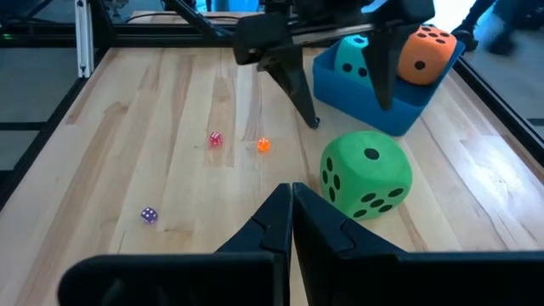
Q1. If the small pink die near (216,138) were mistakenly moved to exactly where the green die near (365,171) is, would it shift to the left or right? Format: JSON
A1. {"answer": "right"}

Q2. Starting from the middle of the photo, should the arm slide left or right to touch the green die near (365,171)? Format: JSON
A2. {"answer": "right"}

